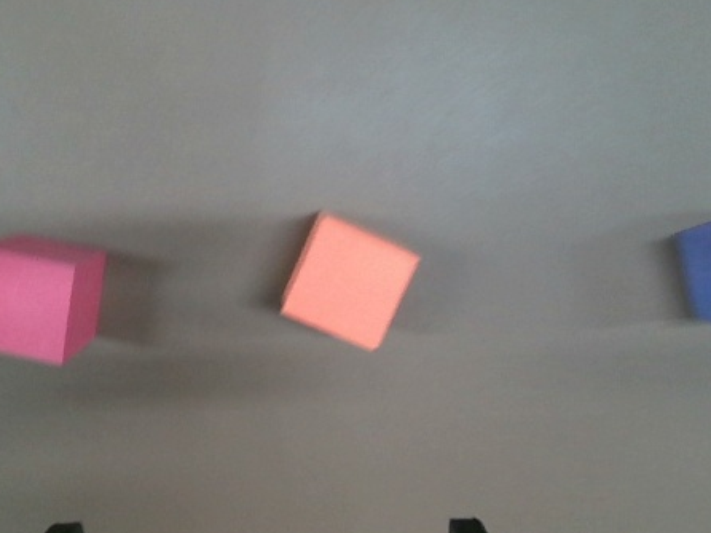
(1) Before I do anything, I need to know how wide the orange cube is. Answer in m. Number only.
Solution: 0.061
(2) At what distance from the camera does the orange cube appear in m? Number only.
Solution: 0.346
